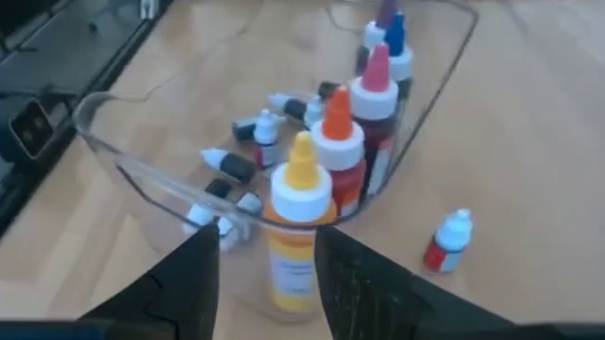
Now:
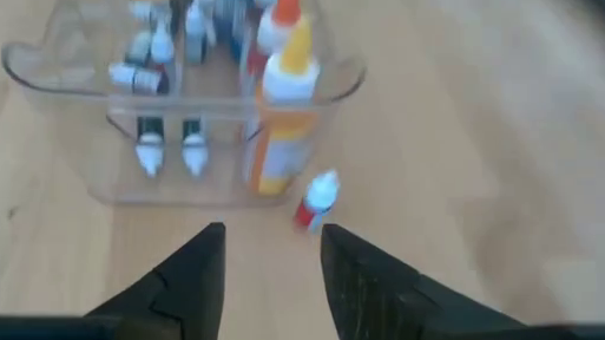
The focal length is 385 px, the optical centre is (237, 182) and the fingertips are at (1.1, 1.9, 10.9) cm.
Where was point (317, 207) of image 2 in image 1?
[450, 246]
